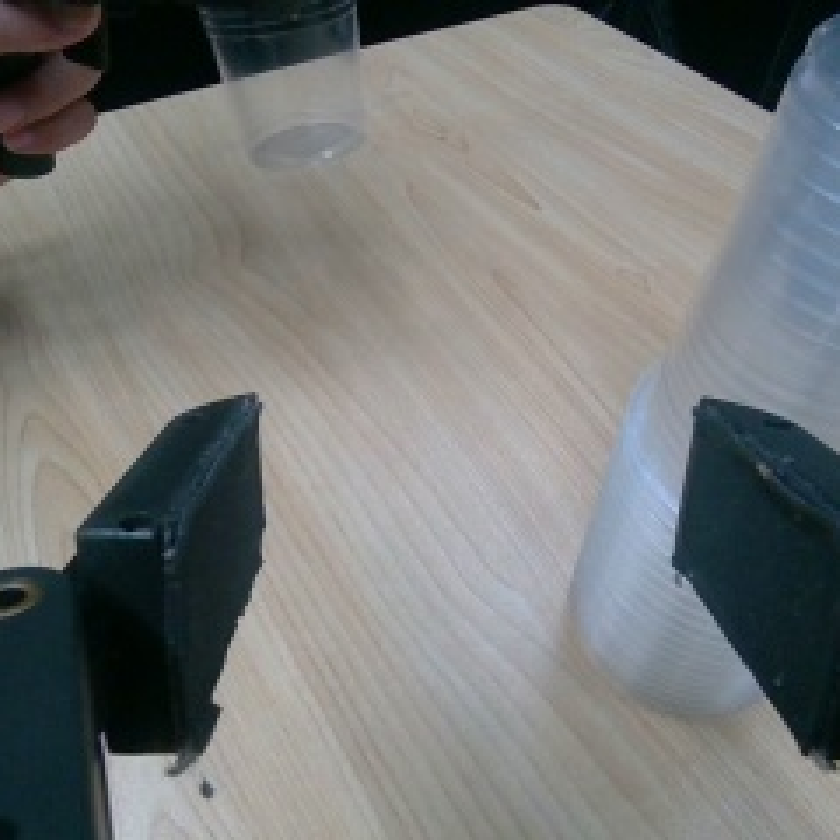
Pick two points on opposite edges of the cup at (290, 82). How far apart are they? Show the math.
Actual span ≈ 4.9 cm
Opposite edges: (225, 85), (358, 79)
Span in pixels = sqrt((358 - 225)^2 + (85 - 79)^2) = 133 px
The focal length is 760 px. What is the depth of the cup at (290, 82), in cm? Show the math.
Depth = focal length * actual span / span in pixels = 760 * 4.9 / 133 = 28.0 cm
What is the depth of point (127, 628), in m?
0.071
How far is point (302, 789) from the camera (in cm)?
22.1
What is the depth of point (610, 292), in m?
0.370
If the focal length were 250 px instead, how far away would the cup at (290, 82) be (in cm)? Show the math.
Depth = focal length * actual span / span in pixels = 250 * 4.9 / 133 = 9.2 cm
